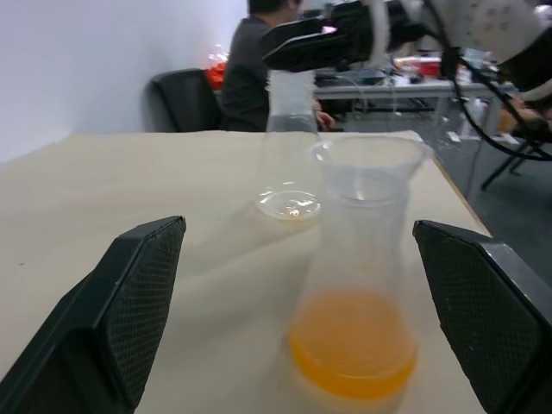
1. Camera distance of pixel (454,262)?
around 7.9 cm
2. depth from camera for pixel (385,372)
around 20.1 cm
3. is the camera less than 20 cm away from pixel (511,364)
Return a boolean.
true
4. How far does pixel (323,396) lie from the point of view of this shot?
around 20.1 cm
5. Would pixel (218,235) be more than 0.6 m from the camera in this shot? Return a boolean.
false
